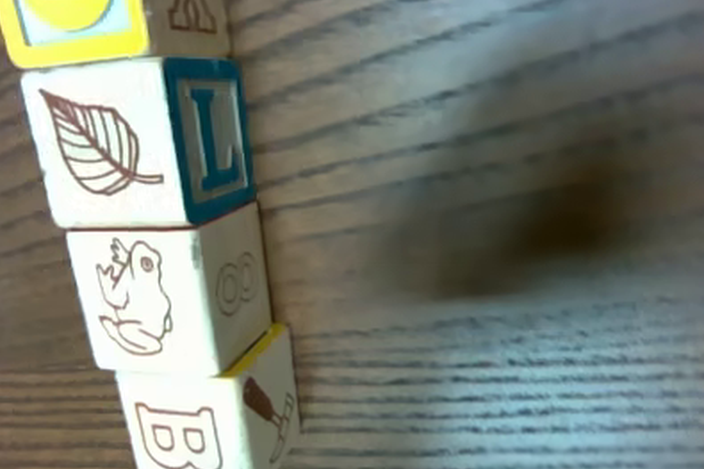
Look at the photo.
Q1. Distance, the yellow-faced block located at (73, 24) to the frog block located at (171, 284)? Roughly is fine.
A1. Around 2 inches, point to point.

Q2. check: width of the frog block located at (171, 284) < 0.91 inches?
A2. No

